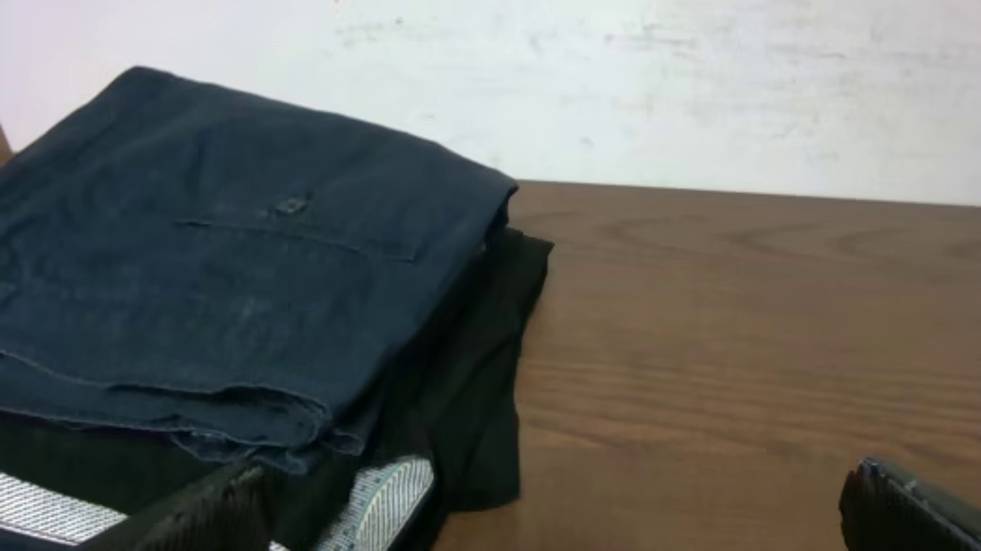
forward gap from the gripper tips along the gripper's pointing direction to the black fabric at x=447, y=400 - 158 mm
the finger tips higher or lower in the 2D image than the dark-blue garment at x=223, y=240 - lower
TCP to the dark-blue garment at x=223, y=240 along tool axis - 181 mm
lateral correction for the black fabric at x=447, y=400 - left
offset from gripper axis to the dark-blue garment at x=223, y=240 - left 152 mm, down 32 mm
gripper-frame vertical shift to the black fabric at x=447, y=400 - down 104 mm
